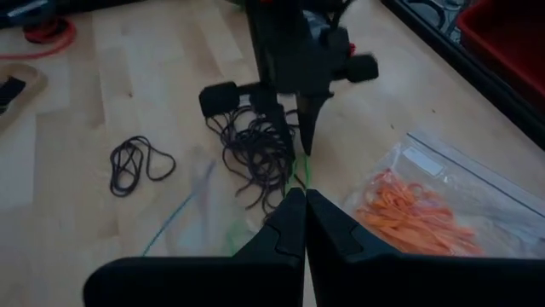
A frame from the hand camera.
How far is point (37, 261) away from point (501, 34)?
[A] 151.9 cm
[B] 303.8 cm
[A]
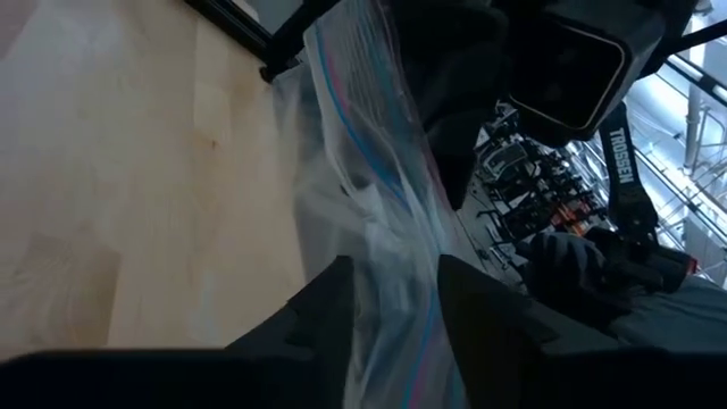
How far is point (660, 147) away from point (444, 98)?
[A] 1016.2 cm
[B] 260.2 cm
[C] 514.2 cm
[C]
